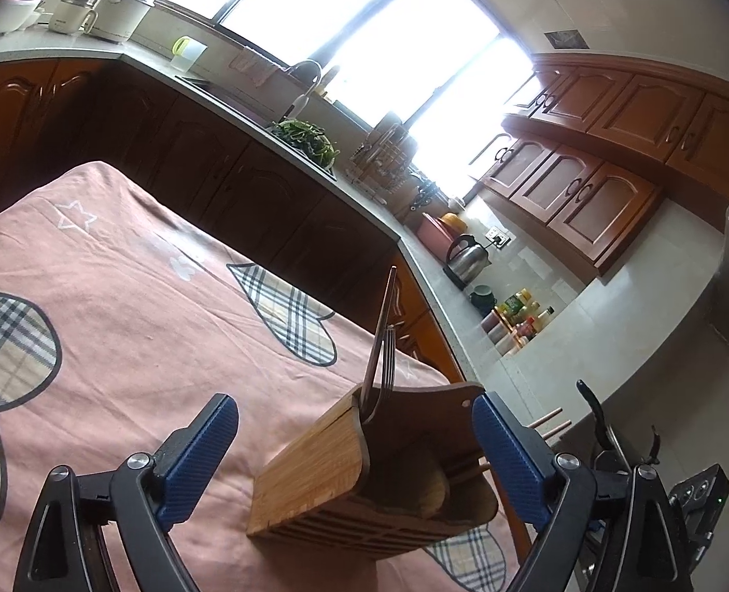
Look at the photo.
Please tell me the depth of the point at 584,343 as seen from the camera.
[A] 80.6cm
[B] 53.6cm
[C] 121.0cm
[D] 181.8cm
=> A
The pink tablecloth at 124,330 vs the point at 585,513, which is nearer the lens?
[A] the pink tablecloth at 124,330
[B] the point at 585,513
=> B
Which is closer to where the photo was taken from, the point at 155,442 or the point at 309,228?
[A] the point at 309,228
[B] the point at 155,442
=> B
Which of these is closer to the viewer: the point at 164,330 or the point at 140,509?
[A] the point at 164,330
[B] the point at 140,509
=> B
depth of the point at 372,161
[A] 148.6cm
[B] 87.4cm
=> A
